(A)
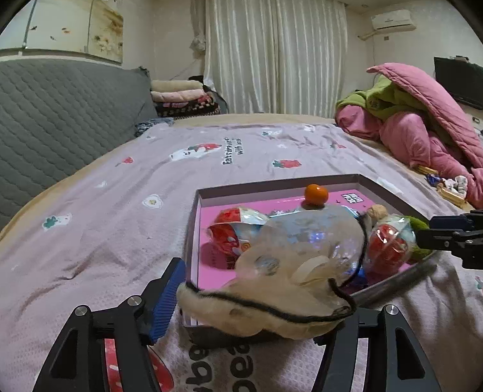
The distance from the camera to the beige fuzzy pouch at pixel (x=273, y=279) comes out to 8.1 cm.
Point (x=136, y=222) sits 25.7 cm from the camera.
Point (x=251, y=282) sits 8.2 cm from the camera.
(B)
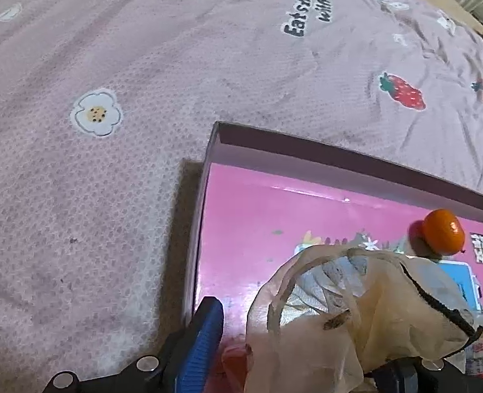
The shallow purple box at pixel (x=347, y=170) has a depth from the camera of 20.5 cm.
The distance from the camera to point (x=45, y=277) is 13.5 cm.
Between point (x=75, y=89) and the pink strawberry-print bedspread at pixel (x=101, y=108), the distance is 3.0 cm.
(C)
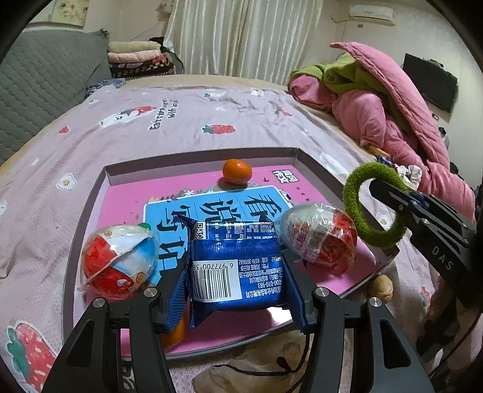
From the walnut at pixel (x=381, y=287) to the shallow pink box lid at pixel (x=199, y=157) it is 26.6 cm.
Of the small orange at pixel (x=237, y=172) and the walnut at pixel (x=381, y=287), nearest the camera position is the walnut.
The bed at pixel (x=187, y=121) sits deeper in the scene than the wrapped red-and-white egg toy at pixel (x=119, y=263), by 29.5 cm.
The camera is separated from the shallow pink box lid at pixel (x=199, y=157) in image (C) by 24.9 cm.
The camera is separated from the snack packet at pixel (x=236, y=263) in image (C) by 9.5 cm.
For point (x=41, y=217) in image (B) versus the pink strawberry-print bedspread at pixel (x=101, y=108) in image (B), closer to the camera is point (x=41, y=217) in image (B).
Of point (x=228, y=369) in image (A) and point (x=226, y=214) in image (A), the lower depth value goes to point (x=228, y=369) in image (A).
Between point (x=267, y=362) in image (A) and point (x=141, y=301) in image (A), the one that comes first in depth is point (x=141, y=301) in image (A).
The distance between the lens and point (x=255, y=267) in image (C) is 9.7 cm.
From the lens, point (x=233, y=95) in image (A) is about 248.8 cm away.
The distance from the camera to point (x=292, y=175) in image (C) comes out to 27.3 cm.
